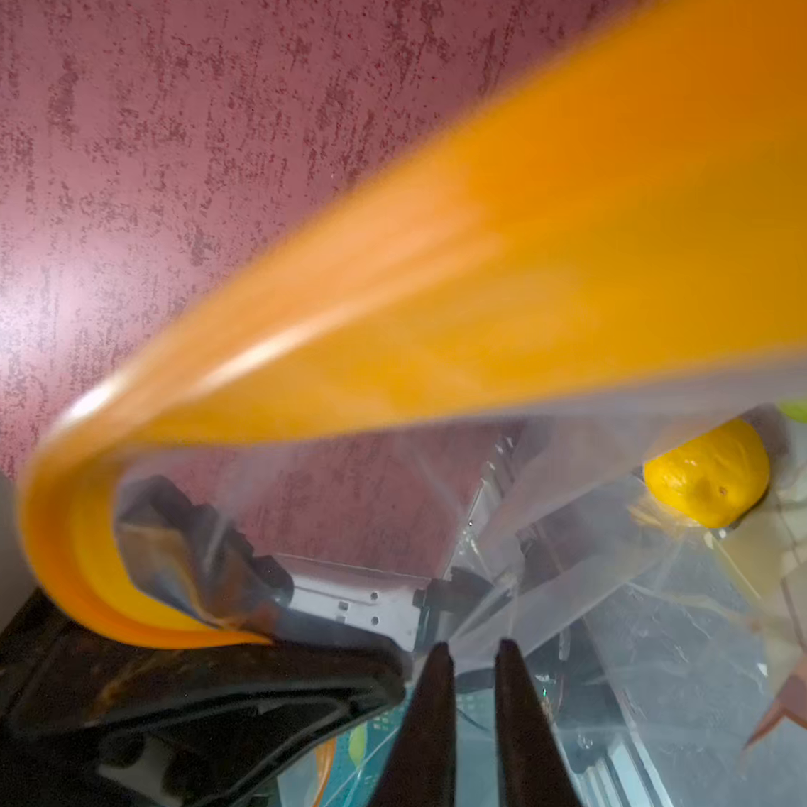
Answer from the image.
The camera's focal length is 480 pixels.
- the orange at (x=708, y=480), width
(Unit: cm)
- 6.8 cm wide.
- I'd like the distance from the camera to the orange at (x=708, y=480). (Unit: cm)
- 29.9 cm, roughly.
